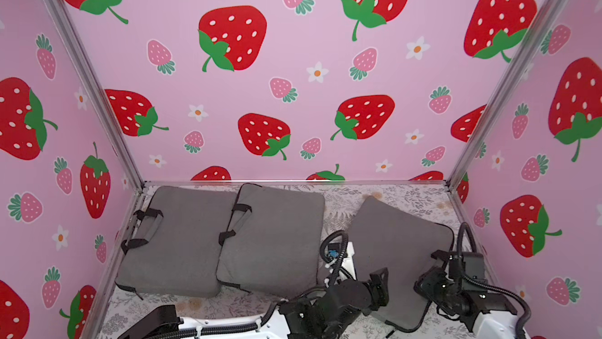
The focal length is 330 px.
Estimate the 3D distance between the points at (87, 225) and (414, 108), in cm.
106.0
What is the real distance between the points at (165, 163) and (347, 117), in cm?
66.2
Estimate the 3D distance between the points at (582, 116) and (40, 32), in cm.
125.2
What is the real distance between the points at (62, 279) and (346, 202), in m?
0.887
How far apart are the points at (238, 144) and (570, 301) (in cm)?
100.9
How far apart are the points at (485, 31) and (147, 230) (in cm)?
111.0
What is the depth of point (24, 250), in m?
0.716
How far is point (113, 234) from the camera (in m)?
1.128
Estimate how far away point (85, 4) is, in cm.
81.5
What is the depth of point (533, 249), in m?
0.887
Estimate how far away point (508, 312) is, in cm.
56.4
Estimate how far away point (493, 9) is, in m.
0.824
